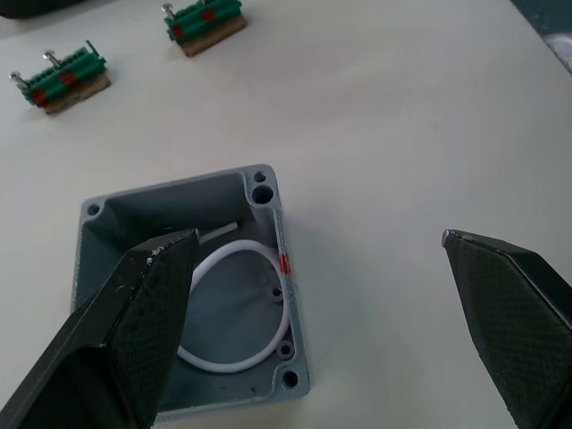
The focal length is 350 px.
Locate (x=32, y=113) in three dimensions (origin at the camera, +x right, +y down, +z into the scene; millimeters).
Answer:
(-151, -60, 207)

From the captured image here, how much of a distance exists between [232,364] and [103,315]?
8.4cm

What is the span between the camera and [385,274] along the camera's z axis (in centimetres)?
14.2

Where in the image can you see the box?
[192, 296]

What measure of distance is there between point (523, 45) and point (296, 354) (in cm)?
20.6

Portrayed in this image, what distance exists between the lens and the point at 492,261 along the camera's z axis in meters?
0.077

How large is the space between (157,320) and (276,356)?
7.4 centimetres

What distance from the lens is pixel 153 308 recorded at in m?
0.069

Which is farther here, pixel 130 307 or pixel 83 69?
pixel 83 69

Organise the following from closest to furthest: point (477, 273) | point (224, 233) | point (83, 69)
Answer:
point (477, 273) < point (224, 233) < point (83, 69)

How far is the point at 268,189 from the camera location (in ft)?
0.400

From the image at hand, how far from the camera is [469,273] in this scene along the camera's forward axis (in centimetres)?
8.8

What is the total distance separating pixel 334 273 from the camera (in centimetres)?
14.6

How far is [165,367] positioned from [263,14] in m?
0.223

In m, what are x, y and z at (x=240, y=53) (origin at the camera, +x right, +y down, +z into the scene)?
(-0.028, -0.098, 0.214)

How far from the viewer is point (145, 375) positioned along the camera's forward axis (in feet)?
0.217

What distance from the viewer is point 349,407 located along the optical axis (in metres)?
0.120

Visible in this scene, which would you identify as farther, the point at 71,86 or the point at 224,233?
the point at 71,86
